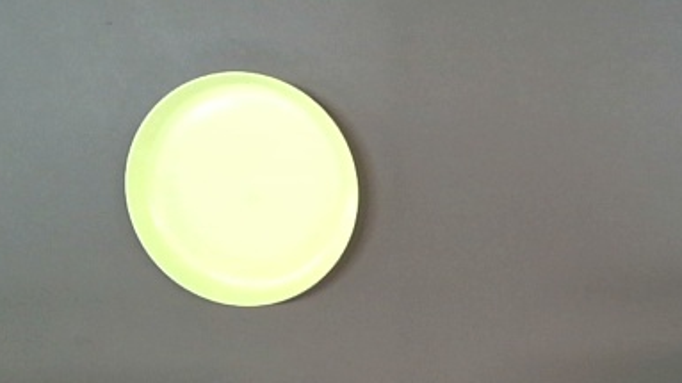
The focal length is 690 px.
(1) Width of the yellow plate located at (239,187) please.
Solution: Somewhere near 18.8 cm.
